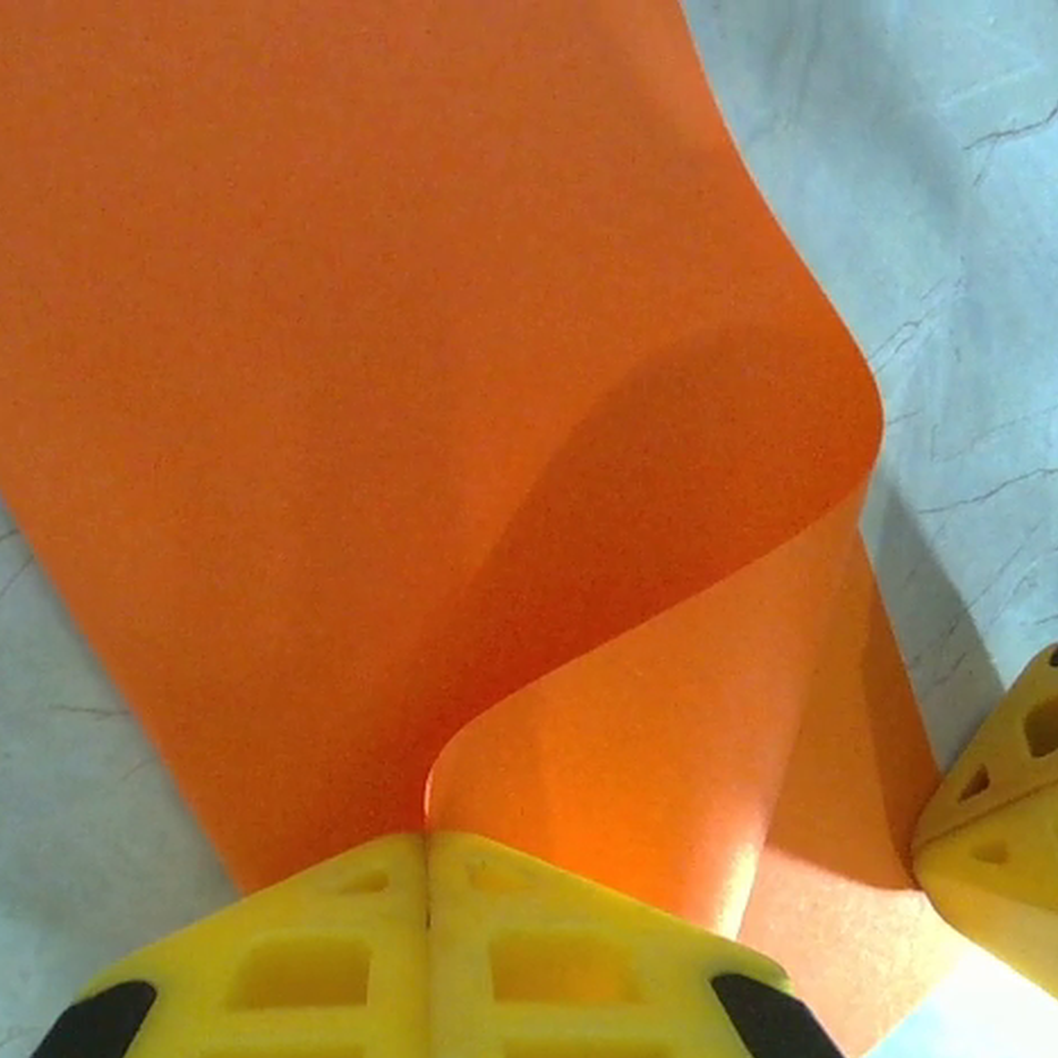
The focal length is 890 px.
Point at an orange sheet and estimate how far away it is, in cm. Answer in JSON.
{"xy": [395, 368], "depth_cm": 9.1}
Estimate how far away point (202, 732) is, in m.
0.09
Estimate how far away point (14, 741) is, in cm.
8.5
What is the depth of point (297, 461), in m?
0.09
